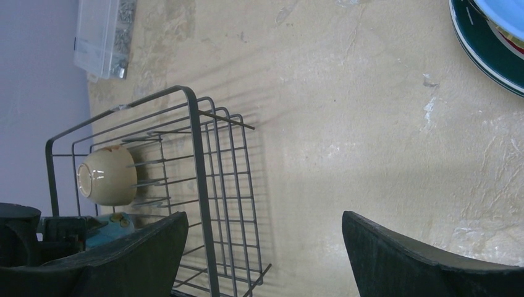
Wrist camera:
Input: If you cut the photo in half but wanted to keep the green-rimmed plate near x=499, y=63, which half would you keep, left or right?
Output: right
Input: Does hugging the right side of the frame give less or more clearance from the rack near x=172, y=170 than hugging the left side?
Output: more
